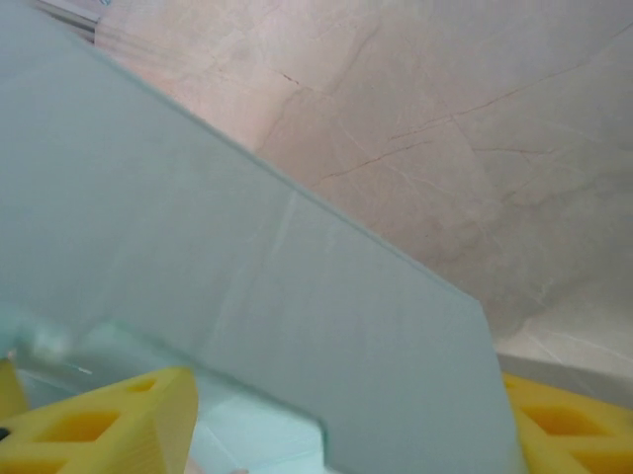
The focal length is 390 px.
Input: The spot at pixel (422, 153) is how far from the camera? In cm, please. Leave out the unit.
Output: 16.2
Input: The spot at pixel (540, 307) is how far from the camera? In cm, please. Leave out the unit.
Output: 12.6
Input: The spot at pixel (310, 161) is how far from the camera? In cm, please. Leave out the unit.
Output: 21.5
